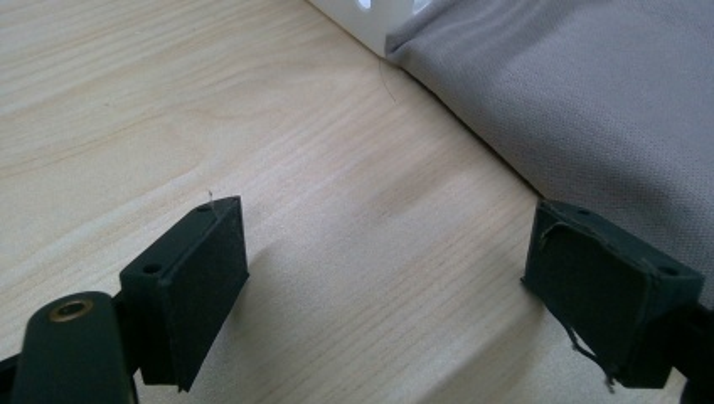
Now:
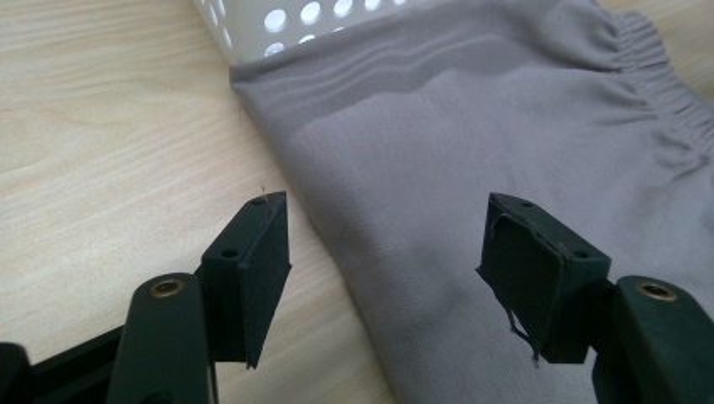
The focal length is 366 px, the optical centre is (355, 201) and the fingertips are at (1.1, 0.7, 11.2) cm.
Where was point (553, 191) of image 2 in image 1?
out of view
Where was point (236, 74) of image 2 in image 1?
[395, 39]
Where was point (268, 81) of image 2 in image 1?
[436, 29]
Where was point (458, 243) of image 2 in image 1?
out of view
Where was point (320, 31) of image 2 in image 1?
out of view
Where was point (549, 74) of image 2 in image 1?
out of view
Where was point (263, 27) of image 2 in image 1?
out of view
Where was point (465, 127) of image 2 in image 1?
[703, 35]
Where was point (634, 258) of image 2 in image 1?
out of view
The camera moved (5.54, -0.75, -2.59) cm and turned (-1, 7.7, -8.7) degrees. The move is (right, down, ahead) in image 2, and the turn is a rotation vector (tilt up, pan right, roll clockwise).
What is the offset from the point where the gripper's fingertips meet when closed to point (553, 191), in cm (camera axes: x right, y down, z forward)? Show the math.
Match in image 1: out of view, so can't triangulate
Estimated depth ≈ 15.5 cm
Right of the camera = (x − centre x) × depth / focal length = (553 − 355) × 15.5 / 366 = 8.4 cm
Down from the camera = (y − centre y) × depth / focal length = (191 − 201) × 15.5 / 366 = -0.4 cm
From the fingertips = (right, down, depth) − fingertips = (8.4, -0.4, 15.5) − (1.1, 0.7, 11.2) = (7.3, -1.1, 4.3) cm
Would closing now pinch that exact spot? no
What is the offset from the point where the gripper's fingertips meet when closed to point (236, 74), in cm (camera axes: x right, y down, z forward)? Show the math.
Match in image 1: (395, 39)
Lens distortion: small
Corrected for the turn = (395, 39) rotated by (1, -7.7, 8.7) degrees = (370, 37)
Shift in x = 370 − 236 = 134 px
Pixels from centre = 370 − 355 = 15 px
Depth = (focal length × move right − pixels from centre × move ahead) / shift = (366 × 5.54 − 15 × (-2.59)) / 134 = (2027.64 − (-38.85)) / 134 = 2066.49 / 134 = 15.4 cm
Right of the camera = (x − centre x) × depth / focal length = (236 − 355) × 15.4 / 366 = -5.0 cm
Down from the camera = (y − centre y) × depth / focal length = (74 − 201) × 15.4 / 366 = -5.3 cm
From the fingertips = (right, down, depth) − fingertips = (-5.0, -5.3, 15.4) − (1.1, 0.7, 11.2) = (-6.1, -6.0, 4.2) cm
Would closing now pinch that exact spot? no
